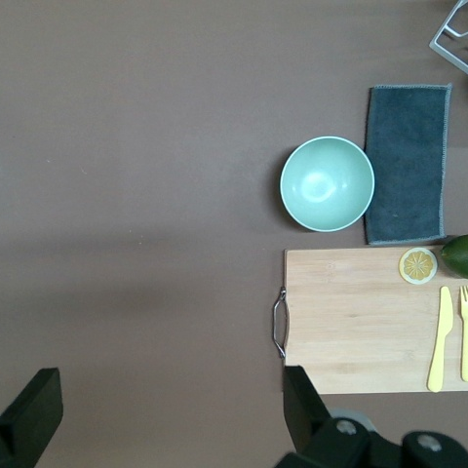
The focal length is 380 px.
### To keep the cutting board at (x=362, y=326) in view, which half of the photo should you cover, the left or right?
left

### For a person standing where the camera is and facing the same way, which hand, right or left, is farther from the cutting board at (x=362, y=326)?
left

